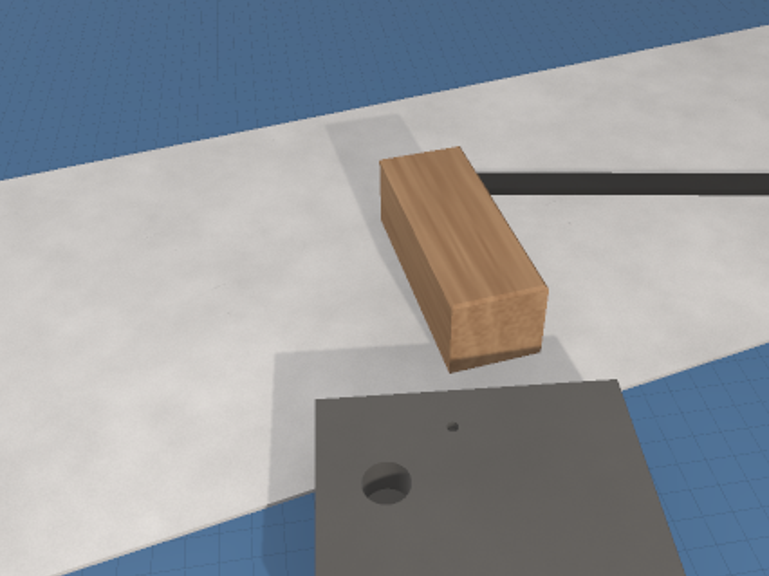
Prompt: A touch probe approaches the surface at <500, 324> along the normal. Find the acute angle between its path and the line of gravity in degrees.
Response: 90

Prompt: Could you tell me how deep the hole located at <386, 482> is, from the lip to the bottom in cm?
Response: 1.5

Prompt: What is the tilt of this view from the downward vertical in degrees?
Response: 47

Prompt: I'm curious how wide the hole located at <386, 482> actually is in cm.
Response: 1.6

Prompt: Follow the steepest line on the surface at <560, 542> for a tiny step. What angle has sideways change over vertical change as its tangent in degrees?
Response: 90

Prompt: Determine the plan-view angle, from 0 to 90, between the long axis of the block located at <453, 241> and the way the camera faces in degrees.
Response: 14

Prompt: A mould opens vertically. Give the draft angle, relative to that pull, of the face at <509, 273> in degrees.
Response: 90

